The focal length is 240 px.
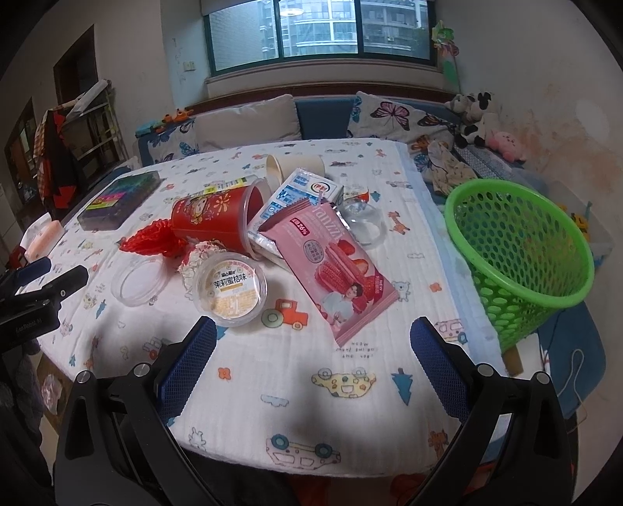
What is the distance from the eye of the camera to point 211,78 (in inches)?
63.13

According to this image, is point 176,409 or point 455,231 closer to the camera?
point 176,409

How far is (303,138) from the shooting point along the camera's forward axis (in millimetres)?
1258

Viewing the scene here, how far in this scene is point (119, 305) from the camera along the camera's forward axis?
23.5 centimetres

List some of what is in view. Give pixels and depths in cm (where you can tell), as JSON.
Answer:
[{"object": "jelly cup", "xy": [233, 293], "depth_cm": 21.3}, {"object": "milk carton", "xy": [308, 193]}, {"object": "pink wrapper", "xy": [335, 269], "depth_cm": 20.2}, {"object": "green basket", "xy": [518, 257], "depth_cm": 35.3}]

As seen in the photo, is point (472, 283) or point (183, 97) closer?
point (472, 283)

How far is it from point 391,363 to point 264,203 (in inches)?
8.23

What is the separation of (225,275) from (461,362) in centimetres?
20.2

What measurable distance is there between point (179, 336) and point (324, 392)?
15.2 cm

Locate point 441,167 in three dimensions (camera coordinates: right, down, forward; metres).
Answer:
(0.604, -0.394, 0.969)

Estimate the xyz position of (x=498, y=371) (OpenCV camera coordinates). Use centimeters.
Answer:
(16.5, 10.7, 14.5)

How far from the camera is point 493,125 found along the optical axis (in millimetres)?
846

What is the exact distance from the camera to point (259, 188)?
257 mm

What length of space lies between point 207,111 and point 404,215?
5.597 feet

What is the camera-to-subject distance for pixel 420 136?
1.052 metres

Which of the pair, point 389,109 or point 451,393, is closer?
point 451,393

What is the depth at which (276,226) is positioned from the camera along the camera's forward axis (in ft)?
0.677

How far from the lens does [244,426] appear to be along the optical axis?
0.469ft
